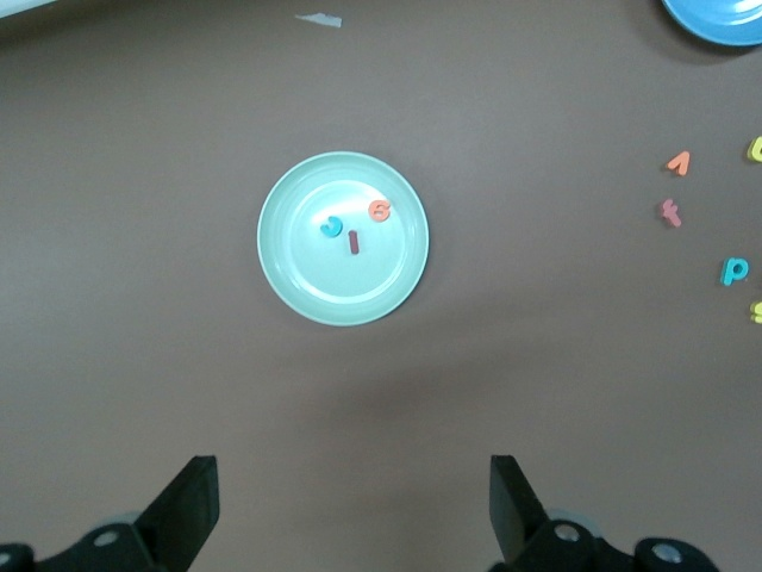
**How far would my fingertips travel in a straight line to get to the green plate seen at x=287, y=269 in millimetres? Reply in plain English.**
Measured at the fingertips, my distance to the green plate is 406 millimeters.

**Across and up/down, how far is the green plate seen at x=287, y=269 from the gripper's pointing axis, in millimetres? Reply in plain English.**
In the tool frame, pointing the fingers straight at the green plate seen at x=287, y=269 calls for a shift of 105 millimeters to the left and 54 millimeters up.

